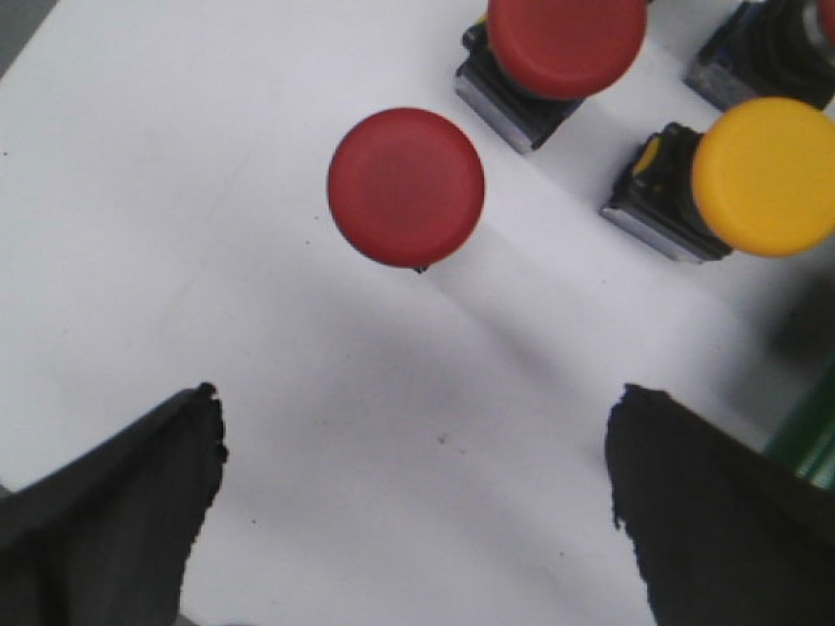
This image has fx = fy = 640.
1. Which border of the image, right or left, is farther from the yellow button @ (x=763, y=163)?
Left
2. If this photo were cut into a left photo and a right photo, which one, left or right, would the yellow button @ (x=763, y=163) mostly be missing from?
Left
